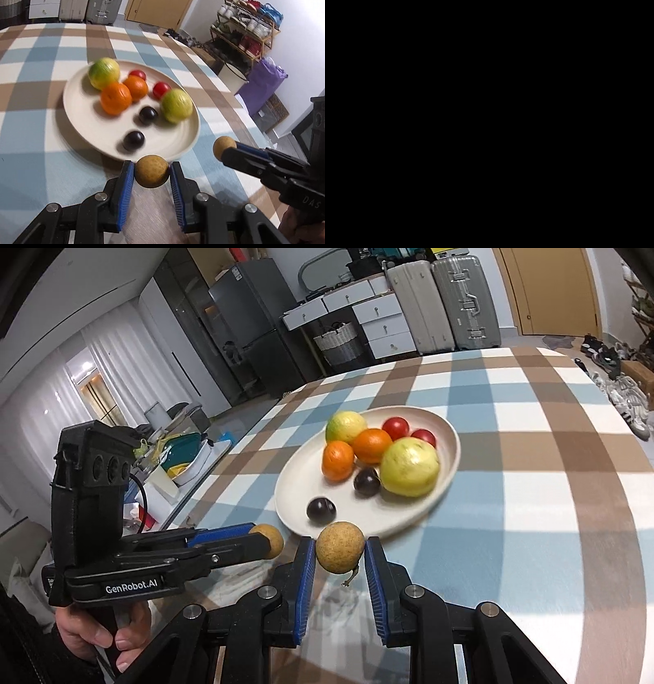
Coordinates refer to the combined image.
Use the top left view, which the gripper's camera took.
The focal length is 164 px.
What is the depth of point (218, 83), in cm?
44.2
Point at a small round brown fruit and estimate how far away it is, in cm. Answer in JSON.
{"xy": [152, 175], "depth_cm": 11.7}
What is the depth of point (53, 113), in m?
0.186
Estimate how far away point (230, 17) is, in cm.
122.4
